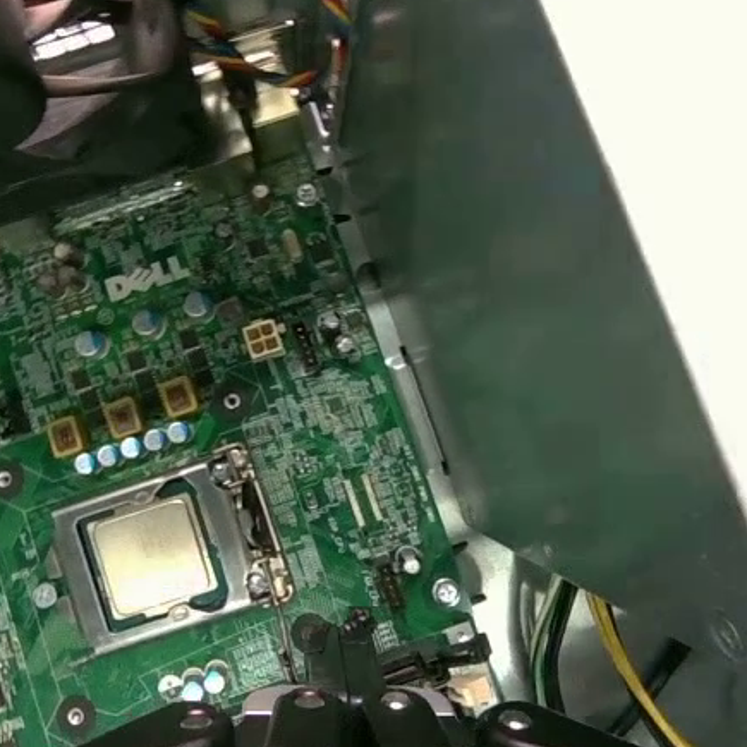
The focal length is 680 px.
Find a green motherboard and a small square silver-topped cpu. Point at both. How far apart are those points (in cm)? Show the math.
Green motherboard: at (131, 440), depth ≈ 20.5 cm
Small square silver-topped cpu: at (150, 552), depth ≈ 20.3 cm
Gap across the image ≈ 3.4 cm
Depth gap = 20.5 - 20.3 = 0.2 cm
Total distance = √(gap across the image² + depth gap²) = √(3.4² + 0.2²) = 3.4 cm
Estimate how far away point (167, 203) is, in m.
0.220
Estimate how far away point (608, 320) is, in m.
0.088
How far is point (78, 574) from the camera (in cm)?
20.5
